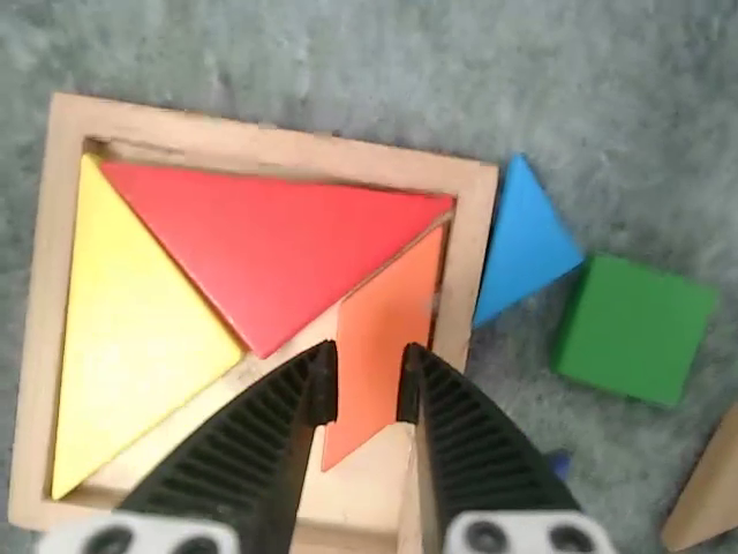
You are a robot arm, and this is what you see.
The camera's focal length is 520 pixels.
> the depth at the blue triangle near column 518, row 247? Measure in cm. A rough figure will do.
14 centimetres
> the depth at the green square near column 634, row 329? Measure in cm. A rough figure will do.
15 centimetres
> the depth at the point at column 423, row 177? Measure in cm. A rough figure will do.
14 centimetres
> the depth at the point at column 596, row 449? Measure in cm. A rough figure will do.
16 centimetres
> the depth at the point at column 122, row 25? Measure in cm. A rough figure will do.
15 centimetres
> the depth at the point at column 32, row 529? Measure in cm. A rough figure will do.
15 centimetres
